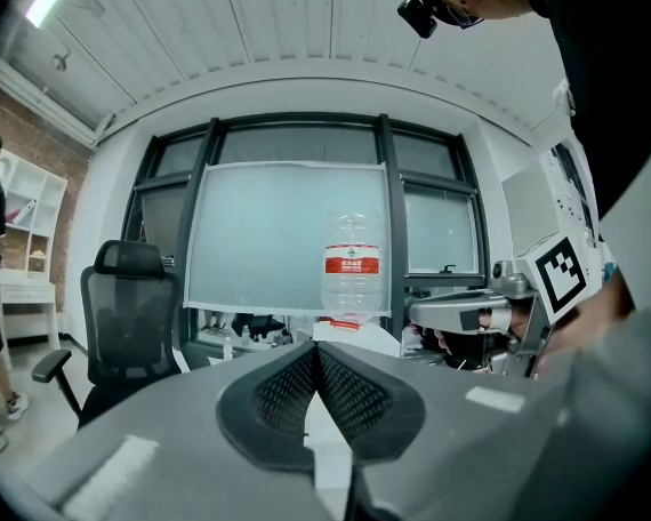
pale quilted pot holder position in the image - can't see any pale quilted pot holder
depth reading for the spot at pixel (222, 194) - 1.23 meters
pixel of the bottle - (353, 277)
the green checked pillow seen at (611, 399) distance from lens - can't see any green checked pillow
